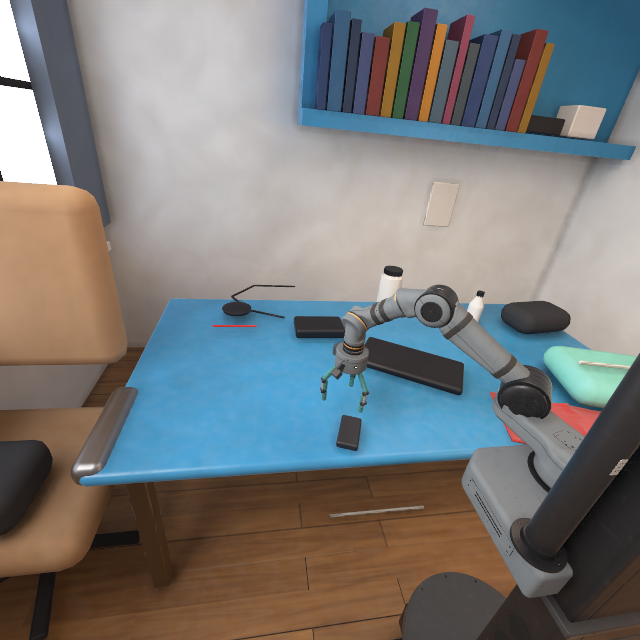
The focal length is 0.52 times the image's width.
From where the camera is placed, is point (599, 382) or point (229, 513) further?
point (229, 513)

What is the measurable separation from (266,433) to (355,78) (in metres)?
1.803

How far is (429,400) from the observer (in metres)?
1.322

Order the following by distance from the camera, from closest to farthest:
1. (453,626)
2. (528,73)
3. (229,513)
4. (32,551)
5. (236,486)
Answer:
(32,551) → (453,626) → (229,513) → (236,486) → (528,73)

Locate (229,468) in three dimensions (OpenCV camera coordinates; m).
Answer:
(-0.260, 0.427, 0.991)

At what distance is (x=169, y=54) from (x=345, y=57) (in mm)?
938

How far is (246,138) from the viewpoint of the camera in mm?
2074

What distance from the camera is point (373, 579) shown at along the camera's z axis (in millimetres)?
1412

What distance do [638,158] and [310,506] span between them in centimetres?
285.6

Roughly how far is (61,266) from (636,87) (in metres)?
3.289

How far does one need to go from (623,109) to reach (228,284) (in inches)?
114.15

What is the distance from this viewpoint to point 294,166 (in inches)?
86.22

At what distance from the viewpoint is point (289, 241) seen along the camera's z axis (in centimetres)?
242.2

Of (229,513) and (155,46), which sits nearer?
(229,513)

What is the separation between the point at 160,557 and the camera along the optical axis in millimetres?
1223

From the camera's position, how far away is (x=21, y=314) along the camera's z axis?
1091mm

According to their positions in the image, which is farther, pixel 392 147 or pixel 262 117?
pixel 392 147

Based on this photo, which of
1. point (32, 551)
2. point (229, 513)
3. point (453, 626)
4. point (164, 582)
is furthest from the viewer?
point (229, 513)

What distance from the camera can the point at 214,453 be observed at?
1023 millimetres

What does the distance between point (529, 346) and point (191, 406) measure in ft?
5.338

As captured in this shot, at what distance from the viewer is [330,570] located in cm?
142.7

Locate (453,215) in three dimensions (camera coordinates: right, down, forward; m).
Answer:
(0.973, -0.762, 2.511)

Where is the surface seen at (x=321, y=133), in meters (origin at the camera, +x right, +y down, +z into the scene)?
(0.009, -1.148, 2.121)
